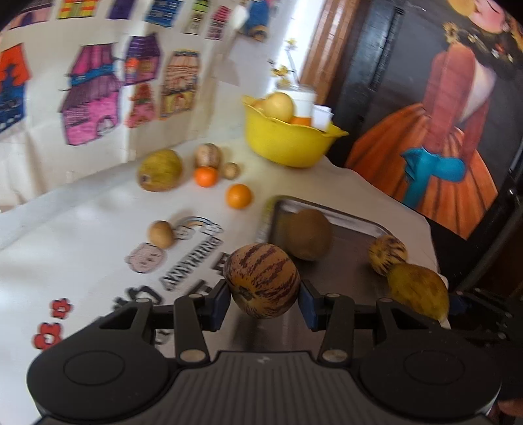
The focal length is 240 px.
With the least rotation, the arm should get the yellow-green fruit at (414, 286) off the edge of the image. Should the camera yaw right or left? left
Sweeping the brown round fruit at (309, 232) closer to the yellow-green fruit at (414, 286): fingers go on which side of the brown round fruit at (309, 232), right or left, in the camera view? left
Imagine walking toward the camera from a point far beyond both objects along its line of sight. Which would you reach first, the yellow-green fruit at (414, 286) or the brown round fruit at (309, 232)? the brown round fruit
